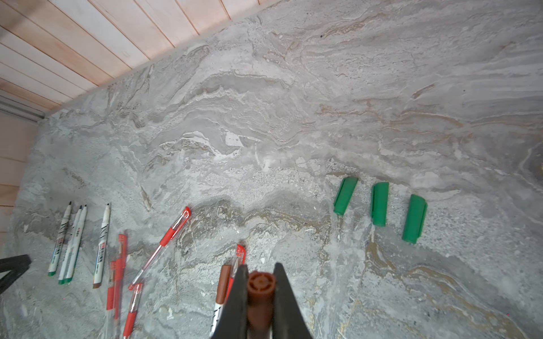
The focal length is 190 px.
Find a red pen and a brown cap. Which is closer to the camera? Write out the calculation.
Red pen: at (180, 223), depth ≈ 28.8 cm
Brown cap: at (225, 270), depth ≈ 24.0 cm
Compare the depths: 24.0 < 28.8
Answer: brown cap
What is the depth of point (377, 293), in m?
0.185
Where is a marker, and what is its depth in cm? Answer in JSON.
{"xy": [53, 264], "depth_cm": 38.8}
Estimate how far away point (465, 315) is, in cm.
16.0
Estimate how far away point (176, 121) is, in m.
0.355
